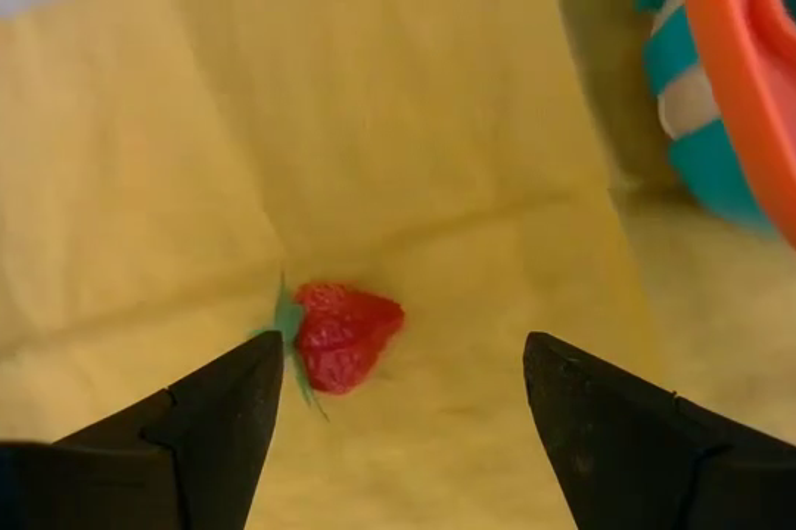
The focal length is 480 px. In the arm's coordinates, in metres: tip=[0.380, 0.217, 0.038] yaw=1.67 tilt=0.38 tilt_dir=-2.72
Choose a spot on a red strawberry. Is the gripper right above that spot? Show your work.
Red strawberry: at (353, 318)
Going straight down, the gripper lands at: (412, 331)
Gap right in the image ~ -0.017 m
Gap up in the image ~ 0.006 m
Image right, in the arm's axes = (cos(yaw), sin(yaw)) = (cos(1.67), sin(1.67)) = (-0.099, 0.995)
Image up, in the arm's axes = (-sin(yaw), cos(yaw)) = (-0.995, -0.099)
Move = gap right * image right + gap up * image up = -0.017 * (-0.099, 0.995) + 0.006 * (-0.995, -0.099) = (-0.004, -0.018) m
Goal = tip + move = (0.380, 0.217) + (-0.004, -0.018) = (0.376, 0.199) m
Length of the move = sqrt((-0.004)**2 + (-0.018)**2) = 0.018 m
Lined up (within 0.02 m)? 0.018 < 0.02, so yes
